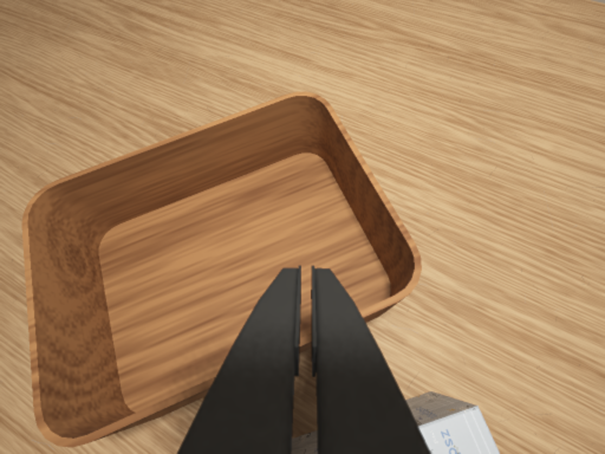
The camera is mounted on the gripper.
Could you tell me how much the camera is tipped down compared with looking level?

approximately 67 degrees

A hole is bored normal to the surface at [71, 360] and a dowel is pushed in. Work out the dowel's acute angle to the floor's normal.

approximately 90 degrees

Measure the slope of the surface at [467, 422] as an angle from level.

approximately 0 degrees

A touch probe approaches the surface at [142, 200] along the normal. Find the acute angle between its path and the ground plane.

approximately 0 degrees

